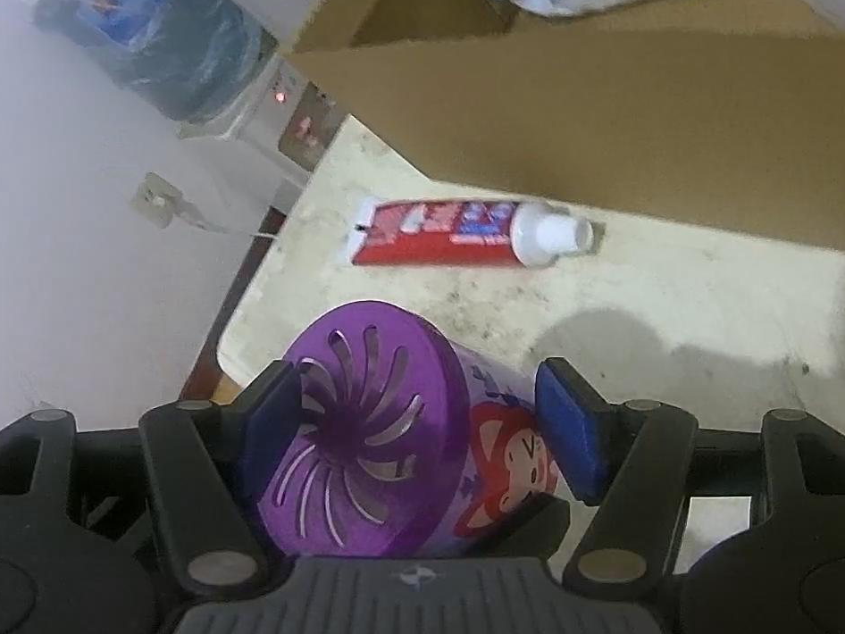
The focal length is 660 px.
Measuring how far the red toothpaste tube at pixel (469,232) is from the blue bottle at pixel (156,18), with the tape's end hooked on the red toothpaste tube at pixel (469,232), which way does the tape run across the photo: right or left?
left
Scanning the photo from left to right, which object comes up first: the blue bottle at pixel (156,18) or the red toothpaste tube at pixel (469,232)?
the blue bottle
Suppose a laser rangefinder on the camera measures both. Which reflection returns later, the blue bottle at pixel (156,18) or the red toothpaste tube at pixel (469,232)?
the blue bottle
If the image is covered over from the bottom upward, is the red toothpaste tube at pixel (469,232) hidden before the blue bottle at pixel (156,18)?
yes
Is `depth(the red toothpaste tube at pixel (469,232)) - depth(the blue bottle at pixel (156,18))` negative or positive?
negative
